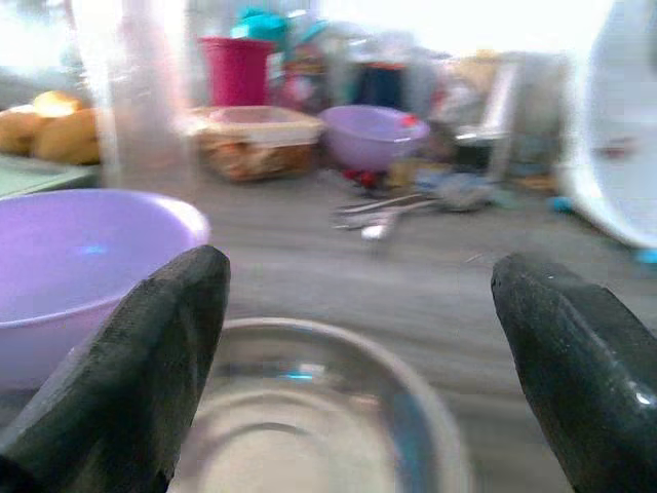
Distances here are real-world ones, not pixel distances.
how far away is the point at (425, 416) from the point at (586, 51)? approx. 405 millimetres
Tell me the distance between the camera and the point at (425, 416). approx. 159 millimetres
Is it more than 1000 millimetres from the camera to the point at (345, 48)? no
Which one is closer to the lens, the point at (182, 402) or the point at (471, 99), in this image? the point at (182, 402)
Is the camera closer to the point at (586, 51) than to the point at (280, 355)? no
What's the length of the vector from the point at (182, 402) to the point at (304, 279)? approx. 221 millimetres
